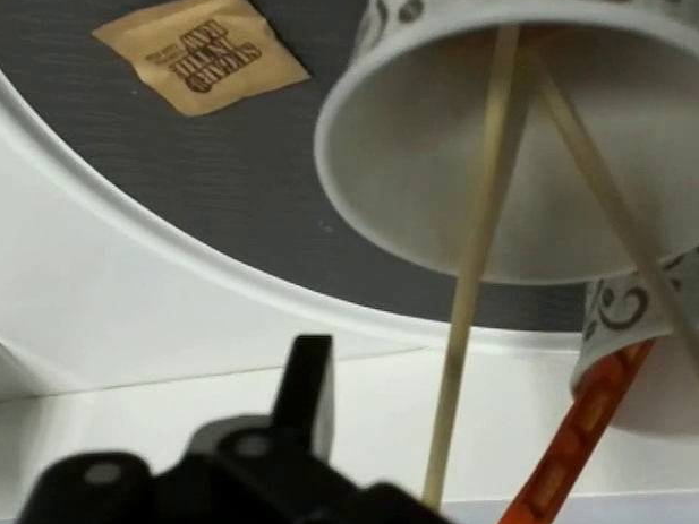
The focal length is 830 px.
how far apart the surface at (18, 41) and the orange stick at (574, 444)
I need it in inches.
9.6
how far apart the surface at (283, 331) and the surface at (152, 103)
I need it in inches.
9.6
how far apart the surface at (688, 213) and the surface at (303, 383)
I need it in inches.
3.8
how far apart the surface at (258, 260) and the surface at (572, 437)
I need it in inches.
8.8
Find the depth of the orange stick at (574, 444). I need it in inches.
9.9
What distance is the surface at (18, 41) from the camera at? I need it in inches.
12.5
